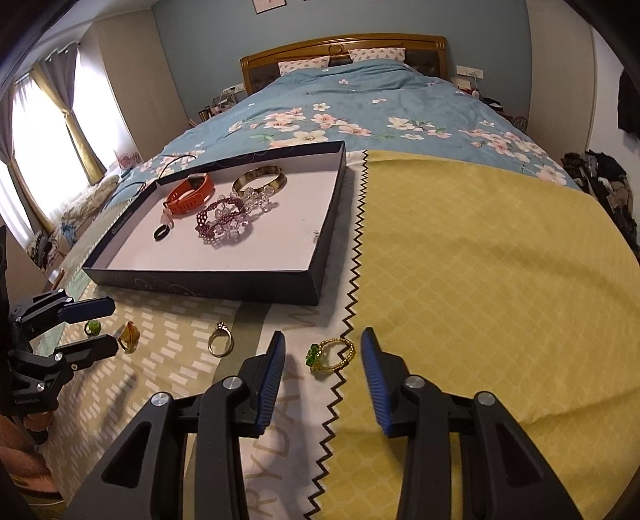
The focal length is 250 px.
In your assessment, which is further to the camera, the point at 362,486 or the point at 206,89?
the point at 206,89

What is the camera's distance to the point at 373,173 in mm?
234

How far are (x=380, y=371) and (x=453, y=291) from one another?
81 millimetres

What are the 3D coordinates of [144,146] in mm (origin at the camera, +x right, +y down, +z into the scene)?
(-1774, -1315, 1726)

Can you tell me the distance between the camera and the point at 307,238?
18.7 centimetres

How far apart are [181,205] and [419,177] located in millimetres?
263

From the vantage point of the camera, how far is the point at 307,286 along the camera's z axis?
13.3cm

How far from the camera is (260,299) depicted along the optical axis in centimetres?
15.2

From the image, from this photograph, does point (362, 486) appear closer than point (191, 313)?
Yes

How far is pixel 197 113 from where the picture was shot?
2.094 metres

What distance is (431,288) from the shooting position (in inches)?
5.49

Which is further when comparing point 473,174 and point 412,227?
point 473,174

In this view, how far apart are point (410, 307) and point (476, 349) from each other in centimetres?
4.6

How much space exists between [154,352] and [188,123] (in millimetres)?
3124

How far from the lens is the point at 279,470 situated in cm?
8.9

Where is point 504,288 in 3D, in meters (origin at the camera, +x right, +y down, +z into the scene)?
(0.119, 0.007, 0.127)

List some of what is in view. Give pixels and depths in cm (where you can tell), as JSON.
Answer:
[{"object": "blue floral duvet", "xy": [360, 112], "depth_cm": 70.0}, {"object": "silver ring", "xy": [220, 340]}, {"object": "dark box lid", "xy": [208, 282], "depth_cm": 14.7}, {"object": "cable", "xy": [167, 165]}, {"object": "amber ring", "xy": [129, 337]}, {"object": "yellow cloth", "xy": [480, 280], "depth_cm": 13.5}]

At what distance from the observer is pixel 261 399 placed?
0.240 feet
